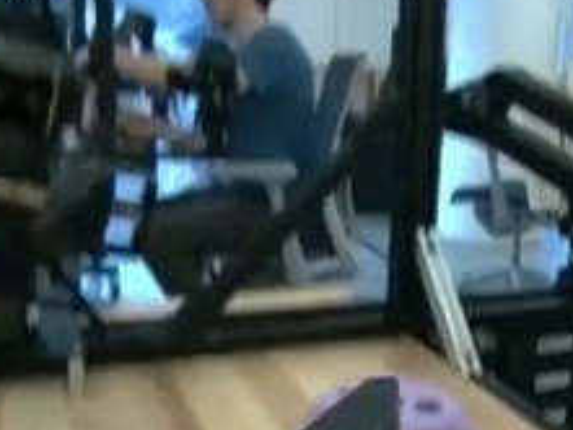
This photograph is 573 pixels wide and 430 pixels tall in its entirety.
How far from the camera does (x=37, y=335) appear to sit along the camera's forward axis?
748 mm

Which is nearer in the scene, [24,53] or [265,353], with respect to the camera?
[24,53]

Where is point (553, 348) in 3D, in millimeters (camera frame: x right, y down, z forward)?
(289, 144, 872)

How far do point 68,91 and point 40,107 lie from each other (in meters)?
0.020

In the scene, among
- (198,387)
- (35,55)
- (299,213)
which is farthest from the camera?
(299,213)

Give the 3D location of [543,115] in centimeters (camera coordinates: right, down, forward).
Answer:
(30.0, -11.8, 95.7)

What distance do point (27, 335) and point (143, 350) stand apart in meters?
0.093

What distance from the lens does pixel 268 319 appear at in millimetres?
828

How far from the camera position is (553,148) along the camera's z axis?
0.954m

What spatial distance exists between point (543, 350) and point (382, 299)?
0.184 m

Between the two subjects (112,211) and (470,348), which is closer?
(112,211)

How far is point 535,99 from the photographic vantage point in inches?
37.96

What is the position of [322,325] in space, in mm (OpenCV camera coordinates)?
(37, 107, 815)

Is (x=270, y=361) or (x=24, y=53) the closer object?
(x=24, y=53)

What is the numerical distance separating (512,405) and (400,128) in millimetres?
279

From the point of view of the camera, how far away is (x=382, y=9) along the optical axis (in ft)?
14.584

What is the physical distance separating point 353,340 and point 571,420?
28.1 centimetres

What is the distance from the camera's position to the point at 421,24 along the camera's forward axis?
30.16 inches

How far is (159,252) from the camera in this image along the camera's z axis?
245.3cm

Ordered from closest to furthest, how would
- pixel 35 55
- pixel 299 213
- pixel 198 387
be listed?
pixel 35 55 < pixel 198 387 < pixel 299 213

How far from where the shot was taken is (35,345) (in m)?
0.733

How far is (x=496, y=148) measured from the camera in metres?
1.000

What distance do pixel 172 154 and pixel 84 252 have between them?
5.832 ft
